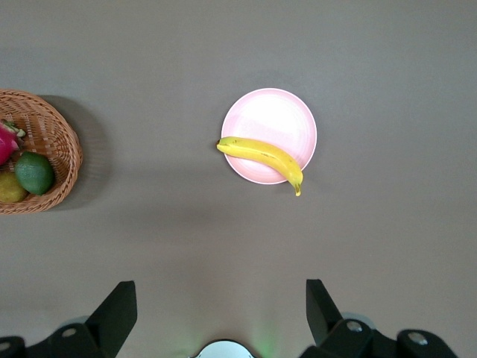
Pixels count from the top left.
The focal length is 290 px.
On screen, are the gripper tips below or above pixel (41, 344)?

Above

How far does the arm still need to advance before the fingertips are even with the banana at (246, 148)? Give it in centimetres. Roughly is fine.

About 42 centimetres

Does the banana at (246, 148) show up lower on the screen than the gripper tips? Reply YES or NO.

NO

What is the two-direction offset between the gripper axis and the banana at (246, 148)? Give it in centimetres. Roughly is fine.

Right 3 centimetres and up 7 centimetres

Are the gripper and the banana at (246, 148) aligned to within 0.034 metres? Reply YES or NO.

NO

